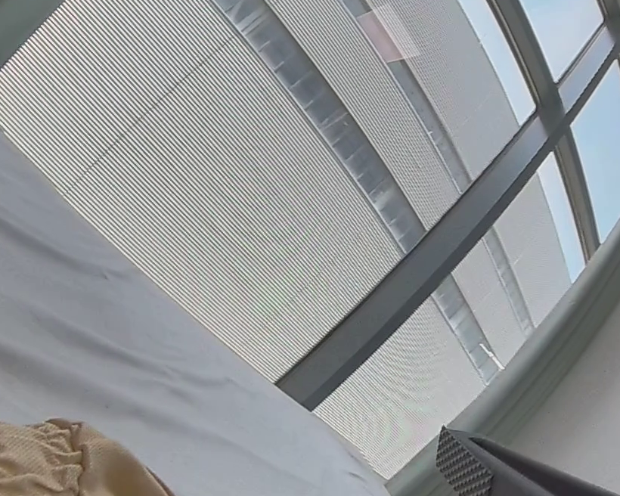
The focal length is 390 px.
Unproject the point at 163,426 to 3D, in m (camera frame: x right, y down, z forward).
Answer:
(-0.174, 0.221, 0.433)

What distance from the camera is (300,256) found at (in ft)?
4.297

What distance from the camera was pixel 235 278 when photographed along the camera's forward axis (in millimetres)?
1224

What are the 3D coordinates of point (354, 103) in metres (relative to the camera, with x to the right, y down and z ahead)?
(0.154, -0.469, 1.241)

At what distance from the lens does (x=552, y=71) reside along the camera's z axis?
5.403 feet

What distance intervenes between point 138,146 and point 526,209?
5.147 ft

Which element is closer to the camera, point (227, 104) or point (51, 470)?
point (51, 470)

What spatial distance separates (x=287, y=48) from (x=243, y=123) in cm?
26.9

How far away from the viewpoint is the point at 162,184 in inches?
40.96

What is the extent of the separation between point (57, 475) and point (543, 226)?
2027mm

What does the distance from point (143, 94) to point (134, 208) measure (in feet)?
1.039

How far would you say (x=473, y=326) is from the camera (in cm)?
164.3

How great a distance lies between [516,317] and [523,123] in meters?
0.884

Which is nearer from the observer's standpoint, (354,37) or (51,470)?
(51,470)

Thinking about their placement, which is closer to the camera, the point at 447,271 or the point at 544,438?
the point at 447,271

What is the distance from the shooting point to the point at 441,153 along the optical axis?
1.458m

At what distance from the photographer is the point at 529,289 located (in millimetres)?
1772

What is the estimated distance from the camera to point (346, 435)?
4.874ft

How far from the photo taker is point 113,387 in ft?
1.312

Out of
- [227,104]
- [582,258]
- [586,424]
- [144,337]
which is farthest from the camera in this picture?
[582,258]

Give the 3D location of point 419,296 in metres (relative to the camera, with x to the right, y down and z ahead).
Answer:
(0.393, 0.171, 1.399)

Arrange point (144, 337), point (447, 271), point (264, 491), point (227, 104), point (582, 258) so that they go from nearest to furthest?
point (264, 491), point (144, 337), point (227, 104), point (447, 271), point (582, 258)

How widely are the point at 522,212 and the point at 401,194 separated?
0.626 meters
